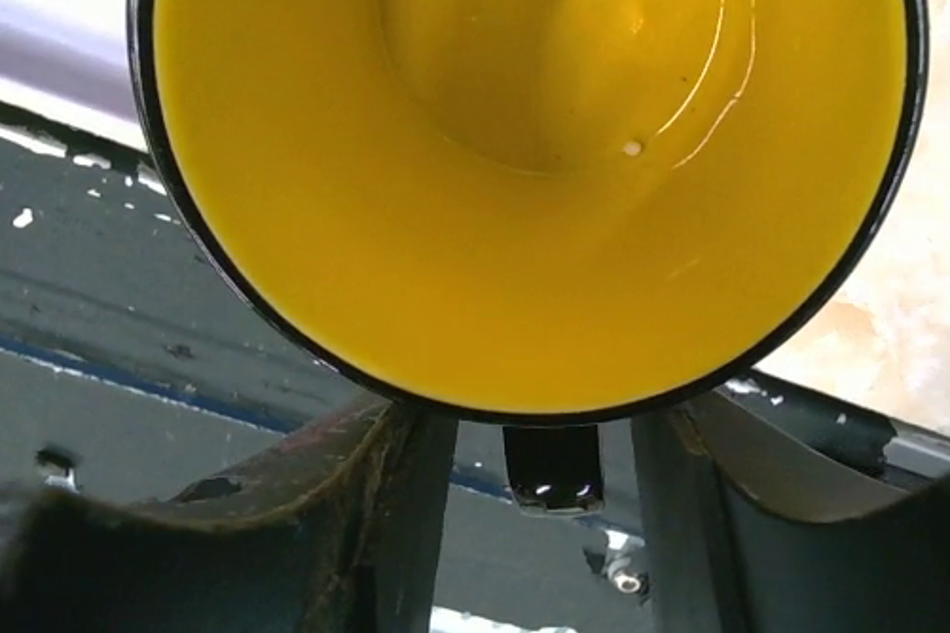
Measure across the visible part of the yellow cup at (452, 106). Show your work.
Real span: about 8.6 cm
Endpoints: (139, 106), (920, 106)
Span in the image = 920 - 139 = 781 px
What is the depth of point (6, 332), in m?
0.196
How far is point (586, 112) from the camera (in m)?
0.129
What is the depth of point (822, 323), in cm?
19.8
